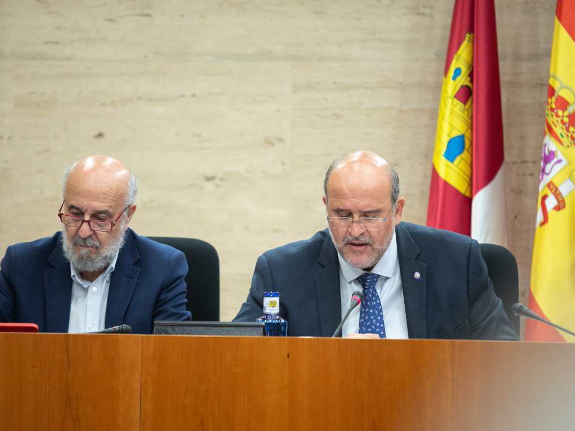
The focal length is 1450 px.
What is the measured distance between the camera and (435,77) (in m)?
8.25

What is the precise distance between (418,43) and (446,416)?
5.36m

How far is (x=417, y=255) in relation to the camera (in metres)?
5.45

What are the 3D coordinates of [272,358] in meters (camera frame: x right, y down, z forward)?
(-0.03, 0.32, 3.22)

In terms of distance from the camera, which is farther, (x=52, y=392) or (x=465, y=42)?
(x=465, y=42)

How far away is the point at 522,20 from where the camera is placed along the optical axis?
8.20m

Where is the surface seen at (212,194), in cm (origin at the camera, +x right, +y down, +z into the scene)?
(-43, -12, 824)

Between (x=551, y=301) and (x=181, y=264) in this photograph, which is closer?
(x=181, y=264)

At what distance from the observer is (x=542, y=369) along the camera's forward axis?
311cm

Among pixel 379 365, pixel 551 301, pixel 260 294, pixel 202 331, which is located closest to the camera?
pixel 379 365

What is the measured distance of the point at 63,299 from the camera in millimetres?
5569

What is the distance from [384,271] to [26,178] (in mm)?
3442

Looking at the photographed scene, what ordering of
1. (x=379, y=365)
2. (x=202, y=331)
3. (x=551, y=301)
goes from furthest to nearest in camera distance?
(x=551, y=301) > (x=202, y=331) > (x=379, y=365)

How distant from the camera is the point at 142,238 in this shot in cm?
602

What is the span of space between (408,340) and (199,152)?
5.15m

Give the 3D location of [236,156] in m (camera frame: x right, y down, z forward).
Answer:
(-0.29, -0.33, 8.24)

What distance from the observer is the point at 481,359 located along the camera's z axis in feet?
10.3

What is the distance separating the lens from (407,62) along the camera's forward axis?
828 centimetres

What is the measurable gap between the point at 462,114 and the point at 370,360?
4.59 m

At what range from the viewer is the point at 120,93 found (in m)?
8.28

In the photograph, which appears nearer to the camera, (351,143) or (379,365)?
(379,365)

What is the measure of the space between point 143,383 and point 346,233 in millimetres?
2104

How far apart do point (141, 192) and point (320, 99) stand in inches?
45.2
